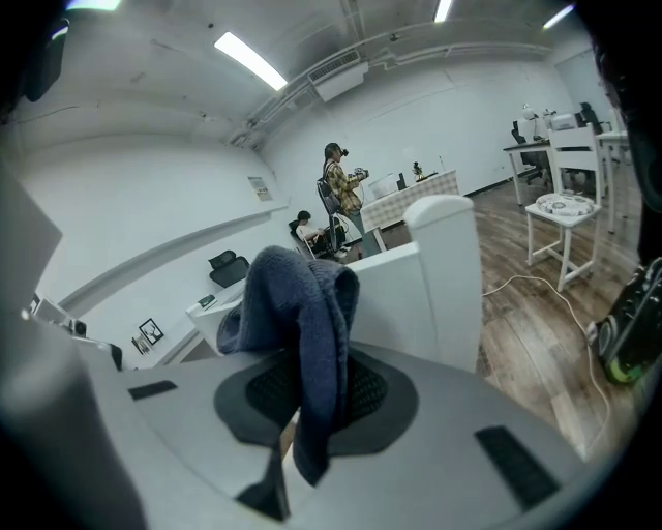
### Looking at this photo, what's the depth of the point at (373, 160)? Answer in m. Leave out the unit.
2.518

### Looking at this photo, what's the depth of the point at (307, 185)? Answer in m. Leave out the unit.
3.044

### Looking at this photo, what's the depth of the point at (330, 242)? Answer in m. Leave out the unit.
2.856

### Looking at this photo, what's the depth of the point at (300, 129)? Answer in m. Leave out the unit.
2.560

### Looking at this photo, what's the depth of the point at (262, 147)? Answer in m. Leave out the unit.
2.871

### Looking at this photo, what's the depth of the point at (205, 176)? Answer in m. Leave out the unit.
1.699

